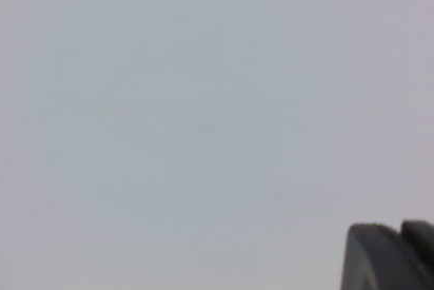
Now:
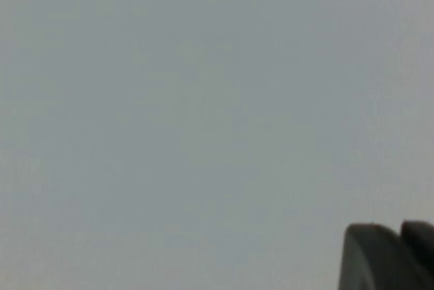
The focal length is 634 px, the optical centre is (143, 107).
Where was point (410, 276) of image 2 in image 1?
on the gripper
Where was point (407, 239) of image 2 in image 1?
on the gripper
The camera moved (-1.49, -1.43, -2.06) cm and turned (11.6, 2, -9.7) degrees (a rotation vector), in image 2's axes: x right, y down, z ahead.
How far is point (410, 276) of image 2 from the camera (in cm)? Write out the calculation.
In image 1: it moves with the camera, so can't triangulate
Depth ≈ 8.9 cm
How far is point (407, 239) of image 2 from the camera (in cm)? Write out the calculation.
In image 1: it moves with the camera, so can't triangulate
Depth ≈ 10.4 cm
